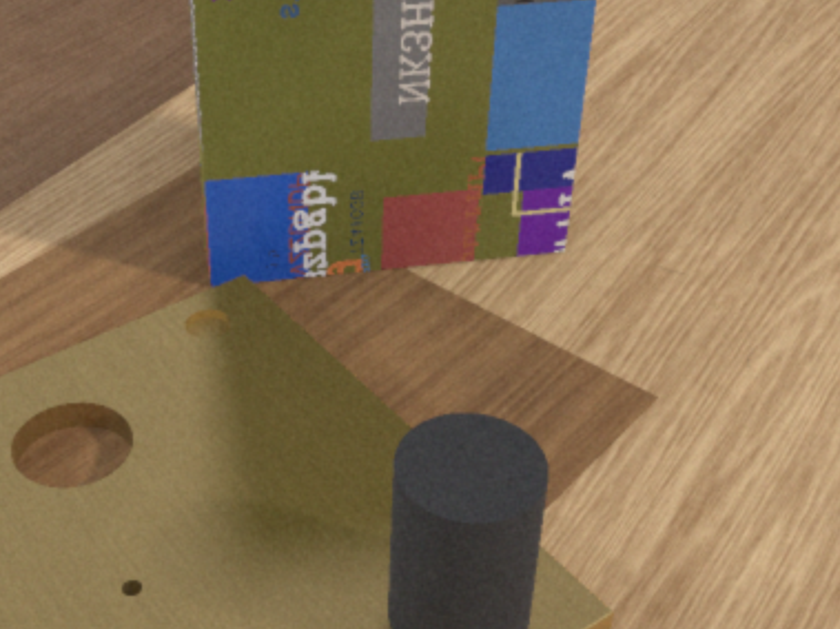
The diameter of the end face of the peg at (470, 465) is 4.1 cm.
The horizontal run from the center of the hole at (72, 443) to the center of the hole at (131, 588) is 6.6 cm.
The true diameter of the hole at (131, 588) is 0.6 cm.
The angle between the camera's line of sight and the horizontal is 39 deg.
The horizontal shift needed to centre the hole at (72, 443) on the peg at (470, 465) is 14.1 cm.
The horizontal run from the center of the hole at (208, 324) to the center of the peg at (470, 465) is 15.5 cm.
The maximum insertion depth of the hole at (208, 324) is 0.4 cm.
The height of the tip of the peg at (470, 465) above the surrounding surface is 6.0 cm.
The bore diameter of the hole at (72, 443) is 4.0 cm.
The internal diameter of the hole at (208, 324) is 1.7 cm.
